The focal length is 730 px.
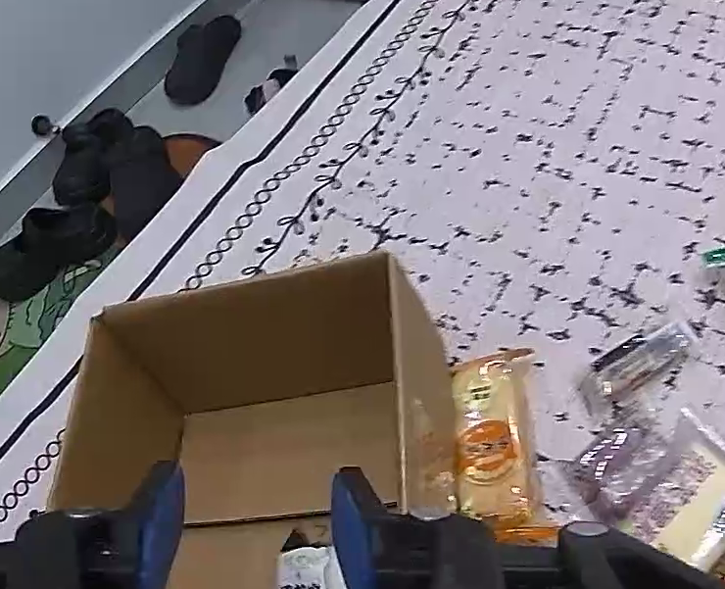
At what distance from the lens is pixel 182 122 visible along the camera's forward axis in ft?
4.511

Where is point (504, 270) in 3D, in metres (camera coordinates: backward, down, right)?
(-0.394, -0.013, 0.077)

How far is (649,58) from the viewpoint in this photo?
1.486ft

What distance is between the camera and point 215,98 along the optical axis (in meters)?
1.398

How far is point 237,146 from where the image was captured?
0.517 m

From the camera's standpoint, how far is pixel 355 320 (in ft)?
1.092

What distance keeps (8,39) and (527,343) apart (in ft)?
3.950

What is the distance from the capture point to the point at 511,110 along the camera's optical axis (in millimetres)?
465

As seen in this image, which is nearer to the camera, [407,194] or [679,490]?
[679,490]

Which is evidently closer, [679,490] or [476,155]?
[679,490]

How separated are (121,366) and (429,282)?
6.70 inches

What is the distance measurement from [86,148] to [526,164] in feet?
3.436

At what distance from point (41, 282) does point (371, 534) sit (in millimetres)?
1189

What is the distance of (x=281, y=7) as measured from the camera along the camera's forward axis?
5.074 feet

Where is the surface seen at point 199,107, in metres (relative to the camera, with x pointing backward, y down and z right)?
(-1.393, -0.373, -0.317)

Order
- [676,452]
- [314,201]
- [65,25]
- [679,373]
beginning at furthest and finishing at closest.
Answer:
[65,25] → [314,201] → [679,373] → [676,452]

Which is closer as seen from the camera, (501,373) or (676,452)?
(676,452)

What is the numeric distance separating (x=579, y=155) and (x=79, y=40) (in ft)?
3.893

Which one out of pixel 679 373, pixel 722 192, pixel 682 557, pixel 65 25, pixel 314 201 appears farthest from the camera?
pixel 65 25

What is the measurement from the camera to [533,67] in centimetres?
48.0

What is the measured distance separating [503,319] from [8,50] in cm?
118.2

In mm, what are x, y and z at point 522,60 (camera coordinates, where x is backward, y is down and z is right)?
(-489, -163, 116)

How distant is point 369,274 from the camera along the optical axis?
312mm
